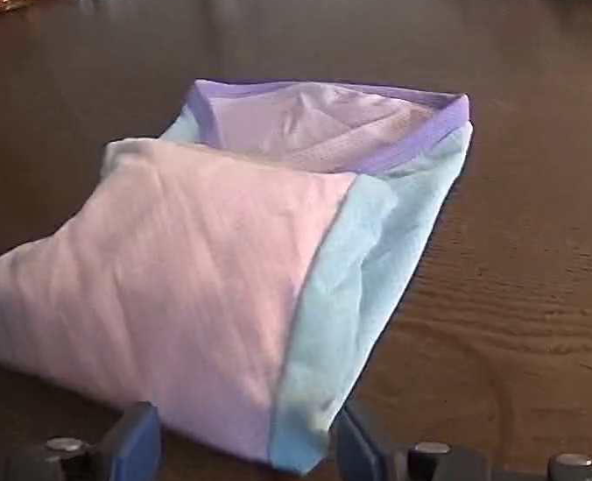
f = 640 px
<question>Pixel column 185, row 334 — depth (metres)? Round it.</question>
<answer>0.18m</answer>
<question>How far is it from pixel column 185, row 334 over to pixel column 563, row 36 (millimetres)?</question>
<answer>379mm</answer>
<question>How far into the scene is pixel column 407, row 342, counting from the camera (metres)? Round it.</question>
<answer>0.21m</answer>
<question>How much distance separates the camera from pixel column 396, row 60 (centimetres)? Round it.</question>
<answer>42cm</answer>
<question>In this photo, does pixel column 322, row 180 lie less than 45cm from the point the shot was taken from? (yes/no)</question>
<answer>yes</answer>
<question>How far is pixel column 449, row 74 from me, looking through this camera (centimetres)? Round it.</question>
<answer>39cm</answer>
